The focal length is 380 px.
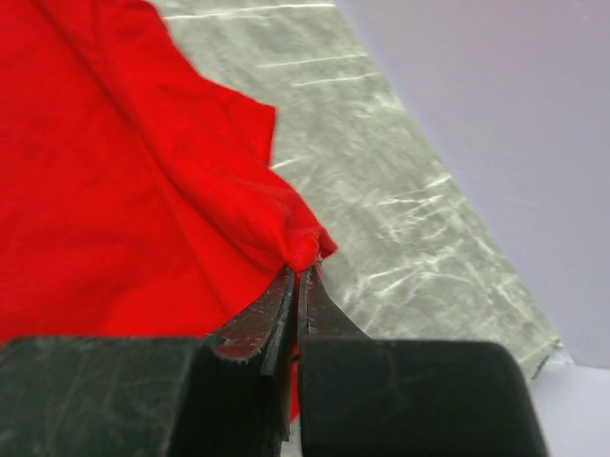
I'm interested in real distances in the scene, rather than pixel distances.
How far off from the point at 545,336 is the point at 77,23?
0.392 metres

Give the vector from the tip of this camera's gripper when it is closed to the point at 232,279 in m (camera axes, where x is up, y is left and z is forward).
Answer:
(-0.009, 0.037, 0.047)

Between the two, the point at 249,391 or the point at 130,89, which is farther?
the point at 130,89

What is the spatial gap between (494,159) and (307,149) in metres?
0.135

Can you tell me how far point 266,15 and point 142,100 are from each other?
0.386ft

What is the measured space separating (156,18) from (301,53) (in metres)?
0.097

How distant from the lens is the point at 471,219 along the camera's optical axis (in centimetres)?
29.8

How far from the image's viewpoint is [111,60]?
0.670 feet

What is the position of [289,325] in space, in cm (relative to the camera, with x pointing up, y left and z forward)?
(-2.4, 0.6, 9.0)

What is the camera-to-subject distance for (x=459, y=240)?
28.9 centimetres

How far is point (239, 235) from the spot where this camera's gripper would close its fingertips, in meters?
0.050

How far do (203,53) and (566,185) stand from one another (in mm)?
250

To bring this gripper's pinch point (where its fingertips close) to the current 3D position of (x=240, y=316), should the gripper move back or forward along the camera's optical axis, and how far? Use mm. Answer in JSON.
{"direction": "back", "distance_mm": 56}

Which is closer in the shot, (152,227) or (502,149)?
(152,227)

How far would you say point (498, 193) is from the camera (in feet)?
0.923

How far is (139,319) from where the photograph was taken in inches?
7.52

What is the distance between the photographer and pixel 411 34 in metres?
0.263

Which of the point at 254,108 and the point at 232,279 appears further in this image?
the point at 254,108

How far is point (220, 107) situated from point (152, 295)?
0.117 m

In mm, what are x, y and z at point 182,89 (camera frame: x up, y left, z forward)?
(80, 76, 217)

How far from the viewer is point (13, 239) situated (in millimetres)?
181

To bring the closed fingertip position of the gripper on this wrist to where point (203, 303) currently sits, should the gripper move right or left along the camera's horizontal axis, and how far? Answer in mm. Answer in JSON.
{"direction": "left", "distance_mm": 53}

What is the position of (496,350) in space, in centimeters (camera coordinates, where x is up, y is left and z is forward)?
(-1.1, -1.7, 3.4)

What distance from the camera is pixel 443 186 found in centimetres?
29.4

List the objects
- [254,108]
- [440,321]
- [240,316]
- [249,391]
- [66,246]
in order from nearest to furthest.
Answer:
1. [249,391]
2. [240,316]
3. [66,246]
4. [254,108]
5. [440,321]

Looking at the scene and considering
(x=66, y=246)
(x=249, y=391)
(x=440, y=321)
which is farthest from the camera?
(x=440, y=321)

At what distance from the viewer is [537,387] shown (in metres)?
0.290
